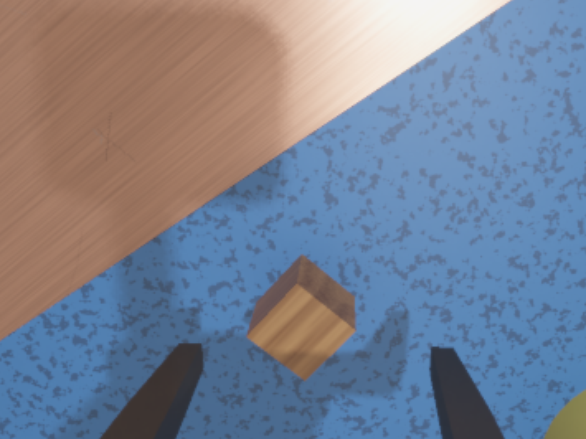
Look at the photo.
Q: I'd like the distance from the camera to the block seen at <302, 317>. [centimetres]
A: 20.7cm
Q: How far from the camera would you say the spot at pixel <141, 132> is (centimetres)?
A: 22.1cm
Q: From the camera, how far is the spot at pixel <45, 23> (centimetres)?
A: 21.1cm
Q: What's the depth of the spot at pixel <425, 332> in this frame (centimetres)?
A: 23.5cm
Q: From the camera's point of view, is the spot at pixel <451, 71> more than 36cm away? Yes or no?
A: no
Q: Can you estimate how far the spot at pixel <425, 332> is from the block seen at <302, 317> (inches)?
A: 2.3in
